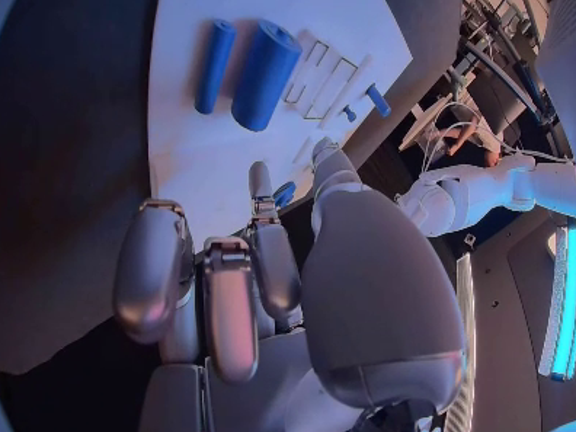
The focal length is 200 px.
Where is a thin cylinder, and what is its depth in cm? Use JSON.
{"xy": [216, 66], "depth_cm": 9.5}
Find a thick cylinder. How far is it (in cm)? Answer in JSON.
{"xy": [264, 73], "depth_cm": 11.2}
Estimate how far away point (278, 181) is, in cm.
34.4
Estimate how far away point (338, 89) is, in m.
0.20
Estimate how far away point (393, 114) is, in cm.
51.8
